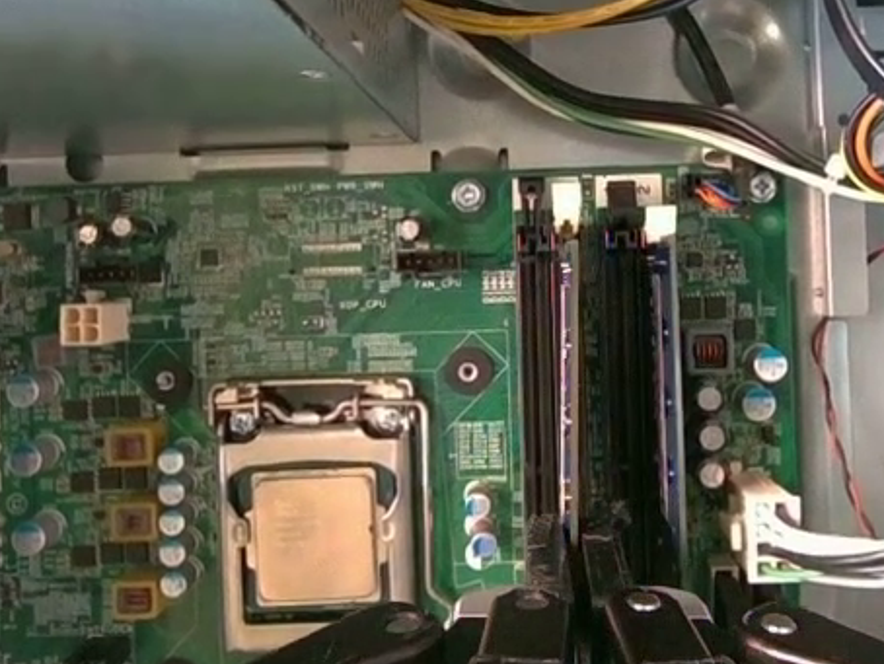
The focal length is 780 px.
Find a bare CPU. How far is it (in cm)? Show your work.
Position in the image: (310, 526)
Edges: (314, 470), (314, 606)
Apparent size = 606 − 470 = 136 px
Physical size ≈ 3.3 cm
Depth = focal length × physical size ÷ apparent size = 780 × 3.3 ÷ 136 = 18.9 cm
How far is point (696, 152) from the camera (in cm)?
19.4
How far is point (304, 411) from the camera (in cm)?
18.8
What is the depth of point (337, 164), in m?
0.198
